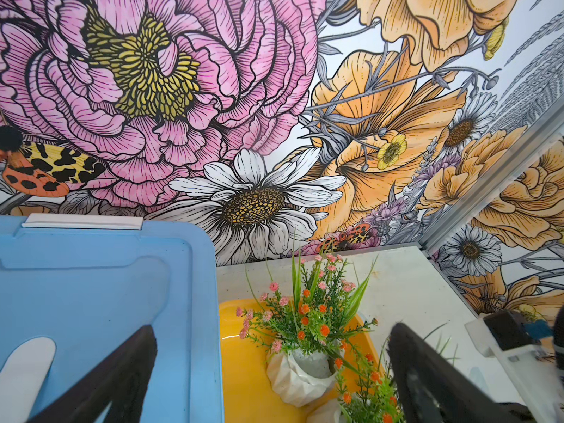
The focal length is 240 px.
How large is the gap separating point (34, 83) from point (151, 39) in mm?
109

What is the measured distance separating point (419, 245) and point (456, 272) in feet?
0.351

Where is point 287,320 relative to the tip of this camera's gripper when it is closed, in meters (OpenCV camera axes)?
(0.009, 0.085, 0.217)

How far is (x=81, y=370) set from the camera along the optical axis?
158 millimetres

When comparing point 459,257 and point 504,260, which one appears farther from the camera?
point 459,257

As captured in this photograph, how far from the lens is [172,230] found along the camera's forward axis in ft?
0.818

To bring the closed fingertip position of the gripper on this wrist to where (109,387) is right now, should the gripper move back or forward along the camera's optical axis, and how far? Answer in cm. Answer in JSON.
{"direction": "back", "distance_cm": 3.1}

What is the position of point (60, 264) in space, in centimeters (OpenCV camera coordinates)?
(-18.7, 4.2, 19.7)

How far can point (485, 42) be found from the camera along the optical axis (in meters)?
0.331

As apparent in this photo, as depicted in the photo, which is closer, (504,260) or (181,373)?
(181,373)

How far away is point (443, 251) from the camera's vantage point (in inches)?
27.56

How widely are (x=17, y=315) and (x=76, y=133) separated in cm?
16.4

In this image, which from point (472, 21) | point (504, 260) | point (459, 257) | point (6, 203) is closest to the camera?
point (6, 203)

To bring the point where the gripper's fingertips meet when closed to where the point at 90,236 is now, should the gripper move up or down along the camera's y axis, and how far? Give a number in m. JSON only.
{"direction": "up", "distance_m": 0.026}

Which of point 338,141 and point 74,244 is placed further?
point 338,141

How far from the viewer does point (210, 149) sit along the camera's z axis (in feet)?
0.988

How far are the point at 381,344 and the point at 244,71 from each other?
1.548ft

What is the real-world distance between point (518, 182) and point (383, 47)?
505 mm

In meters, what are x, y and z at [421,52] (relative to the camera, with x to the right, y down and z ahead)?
(0.181, -0.194, 0.308)

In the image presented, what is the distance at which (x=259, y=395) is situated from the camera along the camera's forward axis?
0.331 metres

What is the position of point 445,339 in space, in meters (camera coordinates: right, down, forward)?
(0.328, 0.240, 0.492)

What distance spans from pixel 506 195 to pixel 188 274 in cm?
71.3

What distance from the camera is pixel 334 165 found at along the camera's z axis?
0.394 m

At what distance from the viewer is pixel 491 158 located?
21.47 inches

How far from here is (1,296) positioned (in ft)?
0.559

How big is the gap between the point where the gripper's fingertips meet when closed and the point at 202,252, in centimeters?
16.7

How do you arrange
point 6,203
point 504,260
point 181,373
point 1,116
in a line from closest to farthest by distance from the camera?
point 181,373 → point 1,116 → point 6,203 → point 504,260
